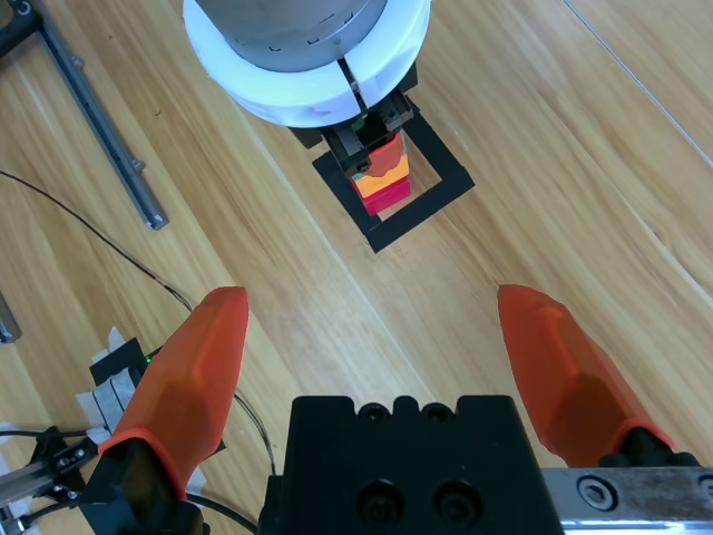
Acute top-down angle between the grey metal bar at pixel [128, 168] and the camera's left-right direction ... 57 deg
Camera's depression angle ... 79 deg
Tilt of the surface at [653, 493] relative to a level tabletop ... 50 deg
